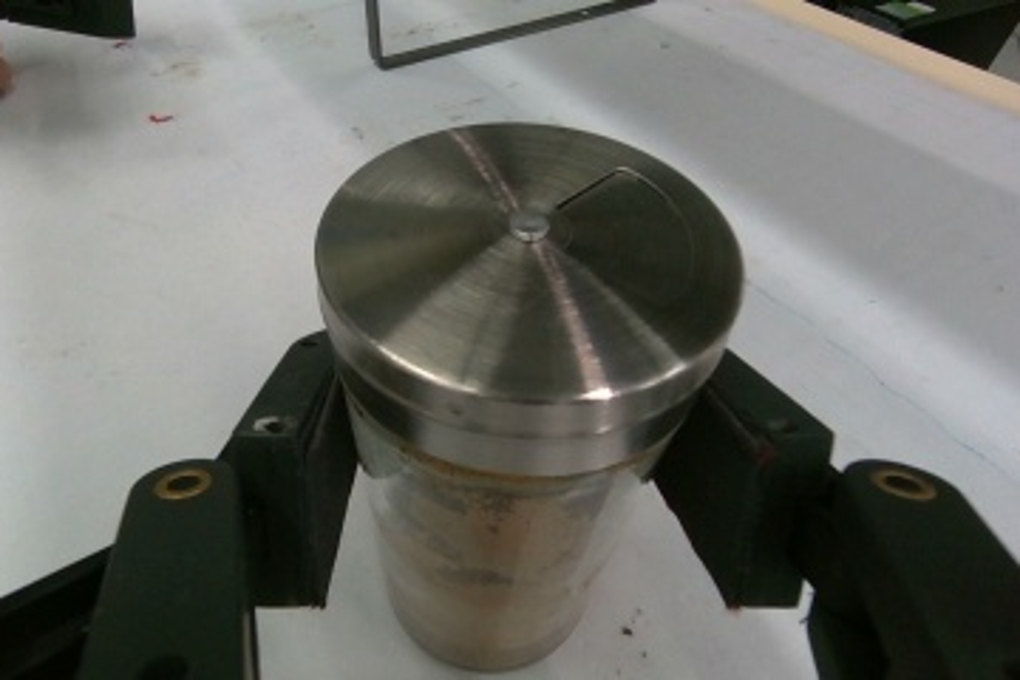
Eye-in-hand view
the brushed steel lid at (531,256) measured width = 3.8cm
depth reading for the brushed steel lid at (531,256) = 5.9cm
